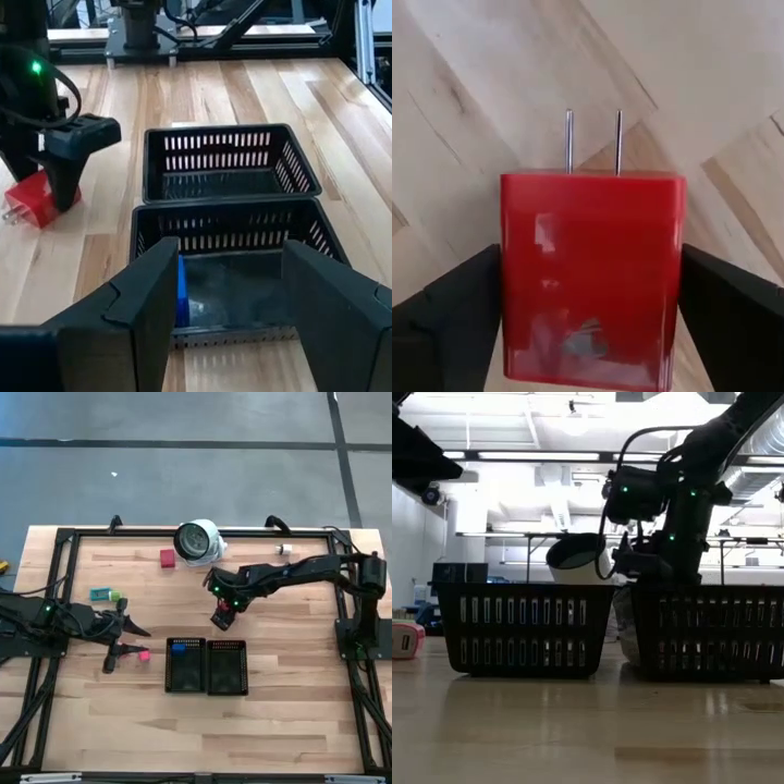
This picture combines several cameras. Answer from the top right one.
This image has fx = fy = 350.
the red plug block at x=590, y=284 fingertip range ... 0.03 meters
